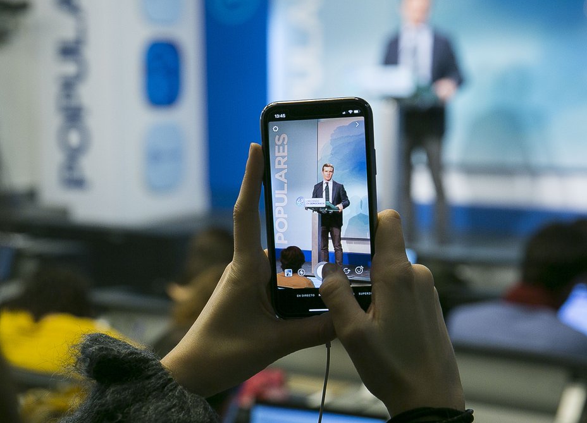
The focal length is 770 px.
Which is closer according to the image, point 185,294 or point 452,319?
point 185,294

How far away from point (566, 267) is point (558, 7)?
3503mm

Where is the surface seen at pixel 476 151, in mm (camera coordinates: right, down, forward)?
(1381, -453, 5816)

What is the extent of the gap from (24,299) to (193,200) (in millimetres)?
4584

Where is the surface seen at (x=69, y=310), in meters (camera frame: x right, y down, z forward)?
(-0.66, 0.29, 2.25)

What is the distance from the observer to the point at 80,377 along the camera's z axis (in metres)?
0.71

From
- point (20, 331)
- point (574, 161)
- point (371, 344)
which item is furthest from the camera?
point (574, 161)

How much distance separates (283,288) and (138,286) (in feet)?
17.5

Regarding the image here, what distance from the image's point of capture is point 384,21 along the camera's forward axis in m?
6.12

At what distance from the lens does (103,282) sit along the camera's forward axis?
19.8 ft

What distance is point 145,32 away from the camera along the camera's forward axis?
6.15 m

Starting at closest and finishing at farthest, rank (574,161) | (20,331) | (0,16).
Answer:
(20,331) → (574,161) → (0,16)

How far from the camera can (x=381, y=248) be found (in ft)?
2.19

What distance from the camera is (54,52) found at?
625 cm

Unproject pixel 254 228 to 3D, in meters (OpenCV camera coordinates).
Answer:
(-0.03, 0.02, 0.69)

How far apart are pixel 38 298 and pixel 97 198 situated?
4.07 m

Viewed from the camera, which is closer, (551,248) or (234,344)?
(234,344)

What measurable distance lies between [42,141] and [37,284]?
448cm

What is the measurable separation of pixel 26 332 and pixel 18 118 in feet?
17.0

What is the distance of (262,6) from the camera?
21.8ft

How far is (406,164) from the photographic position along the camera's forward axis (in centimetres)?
504

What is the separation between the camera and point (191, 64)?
6590 mm

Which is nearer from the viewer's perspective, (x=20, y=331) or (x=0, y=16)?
(x=20, y=331)
